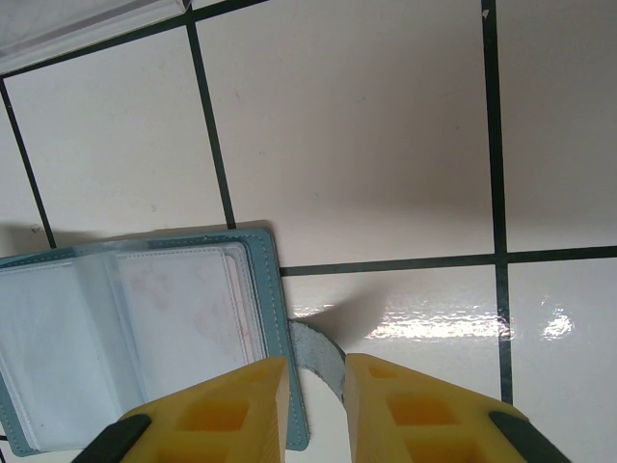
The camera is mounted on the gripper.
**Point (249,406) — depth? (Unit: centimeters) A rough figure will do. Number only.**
7

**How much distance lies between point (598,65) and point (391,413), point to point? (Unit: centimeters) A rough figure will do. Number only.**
11

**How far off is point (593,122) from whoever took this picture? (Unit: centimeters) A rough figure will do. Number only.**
11

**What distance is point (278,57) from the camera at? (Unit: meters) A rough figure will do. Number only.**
0.13

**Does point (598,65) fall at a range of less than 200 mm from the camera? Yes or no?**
yes

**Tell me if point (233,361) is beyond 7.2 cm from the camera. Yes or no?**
yes

